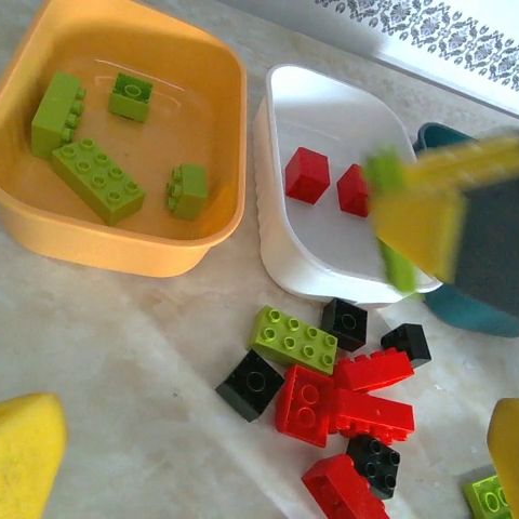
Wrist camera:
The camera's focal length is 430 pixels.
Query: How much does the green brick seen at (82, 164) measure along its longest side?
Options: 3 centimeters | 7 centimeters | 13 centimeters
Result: 7 centimeters
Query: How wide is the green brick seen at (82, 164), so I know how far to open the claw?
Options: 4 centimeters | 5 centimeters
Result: 4 centimeters
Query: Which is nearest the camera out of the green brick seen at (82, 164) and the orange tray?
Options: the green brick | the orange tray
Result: the green brick
